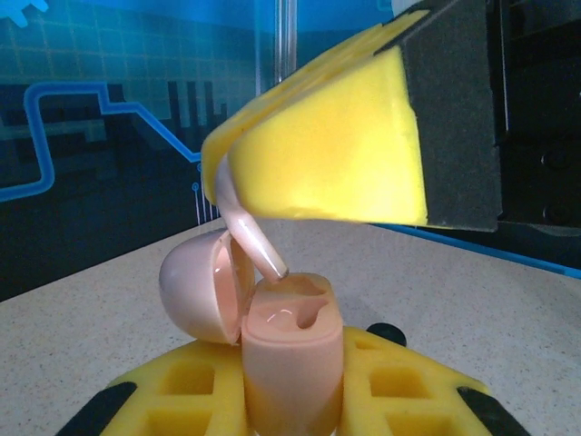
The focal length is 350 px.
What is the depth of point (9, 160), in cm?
47.6
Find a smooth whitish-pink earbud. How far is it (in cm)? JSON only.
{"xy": [250, 232], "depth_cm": 7.8}
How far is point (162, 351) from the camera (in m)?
0.415
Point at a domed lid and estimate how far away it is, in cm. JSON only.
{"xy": [195, 286], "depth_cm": 6.3}
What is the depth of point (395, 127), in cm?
6.6
